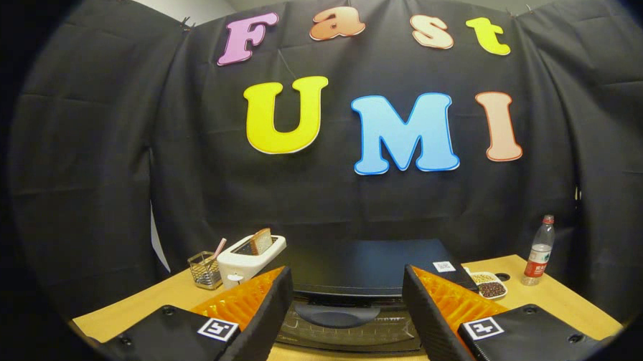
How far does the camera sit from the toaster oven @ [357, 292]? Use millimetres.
261
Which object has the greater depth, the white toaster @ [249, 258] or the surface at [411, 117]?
surface at [411, 117]
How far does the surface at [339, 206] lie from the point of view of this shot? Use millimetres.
761
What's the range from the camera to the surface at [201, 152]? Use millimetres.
875
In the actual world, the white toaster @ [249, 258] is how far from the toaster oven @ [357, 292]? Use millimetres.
265
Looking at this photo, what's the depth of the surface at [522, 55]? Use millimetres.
621
